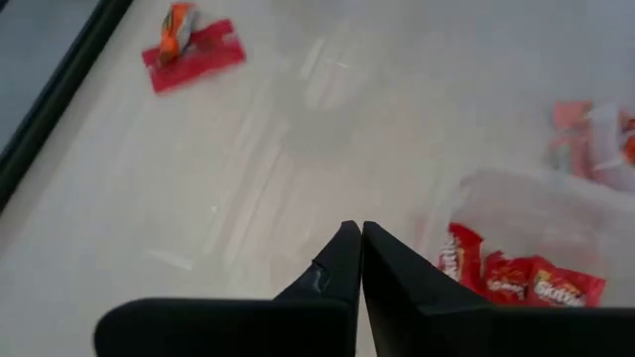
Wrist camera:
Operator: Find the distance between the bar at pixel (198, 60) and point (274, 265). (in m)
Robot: Roughly 0.25 metres.
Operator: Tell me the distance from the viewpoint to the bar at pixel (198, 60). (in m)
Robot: 0.37 metres from the camera.
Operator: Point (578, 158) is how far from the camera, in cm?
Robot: Point (578, 158) sits about 37 centimetres away.
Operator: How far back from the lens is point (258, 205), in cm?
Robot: Depth: 35 centimetres.
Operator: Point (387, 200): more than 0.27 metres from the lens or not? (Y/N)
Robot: Y
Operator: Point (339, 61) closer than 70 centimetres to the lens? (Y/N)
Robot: Y
